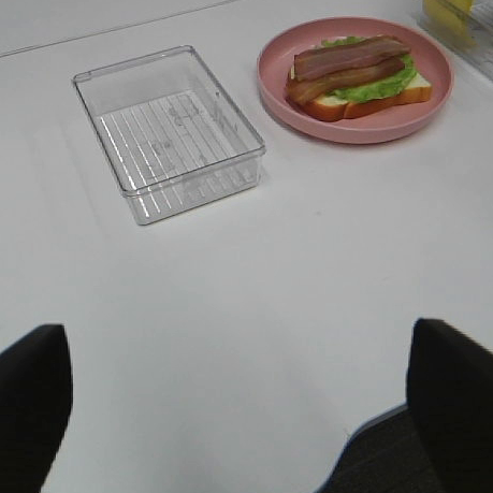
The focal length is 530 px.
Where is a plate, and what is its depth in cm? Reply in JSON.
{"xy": [397, 121], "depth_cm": 55.0}
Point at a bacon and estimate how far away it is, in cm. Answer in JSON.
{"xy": [323, 60], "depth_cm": 55.0}
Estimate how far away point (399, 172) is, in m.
0.511
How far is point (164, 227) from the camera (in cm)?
47.4
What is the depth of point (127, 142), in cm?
55.1
